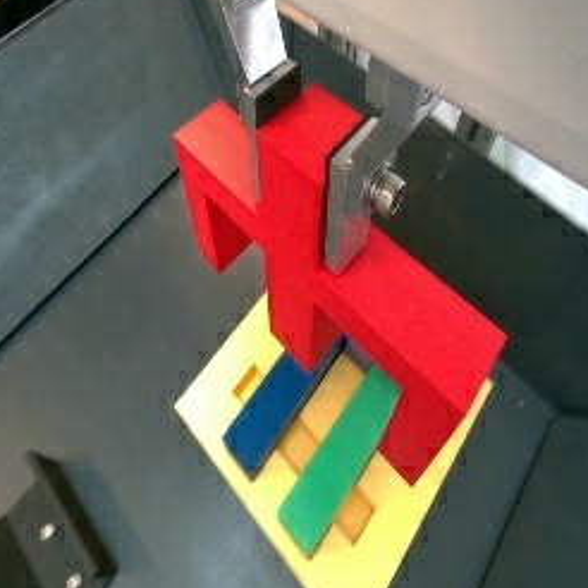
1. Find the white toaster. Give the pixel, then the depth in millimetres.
can't see any white toaster
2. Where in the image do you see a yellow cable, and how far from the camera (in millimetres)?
not in the image
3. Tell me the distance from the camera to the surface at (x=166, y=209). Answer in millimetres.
535
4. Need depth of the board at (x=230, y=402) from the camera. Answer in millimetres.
378
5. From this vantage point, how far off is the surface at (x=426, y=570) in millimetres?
370
